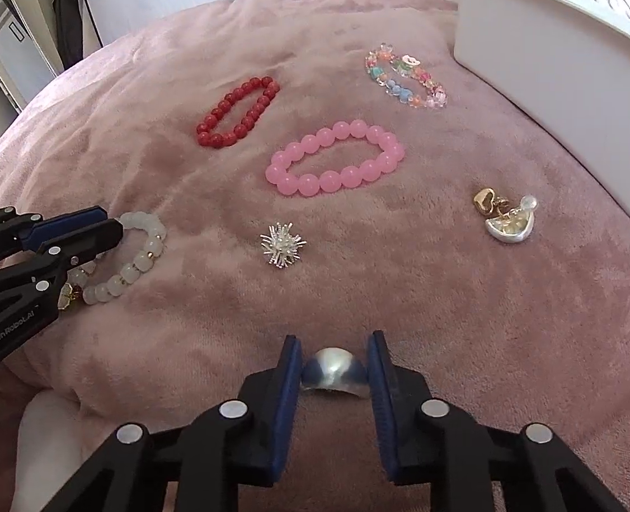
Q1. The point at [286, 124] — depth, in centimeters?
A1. Looks like 21.0 cm.

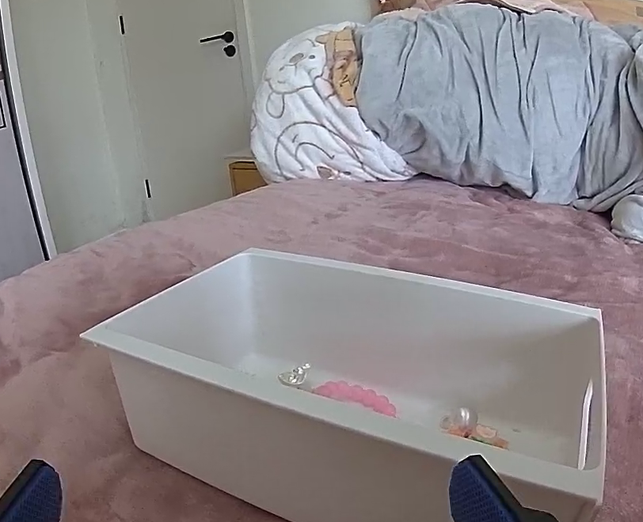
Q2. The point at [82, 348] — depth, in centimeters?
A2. Looks like 41.6 cm.

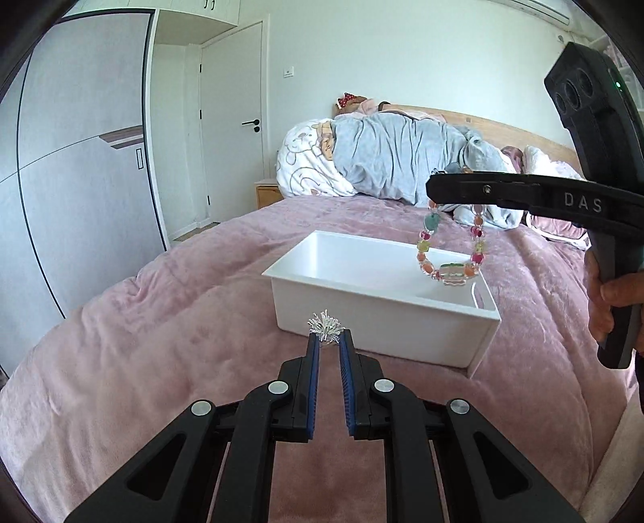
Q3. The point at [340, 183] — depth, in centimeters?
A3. Looks like 99.8 cm.

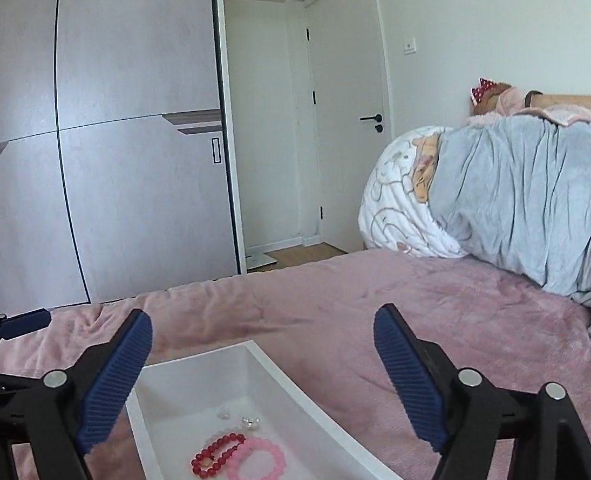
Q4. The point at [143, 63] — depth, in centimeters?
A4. Looks like 135.7 cm.

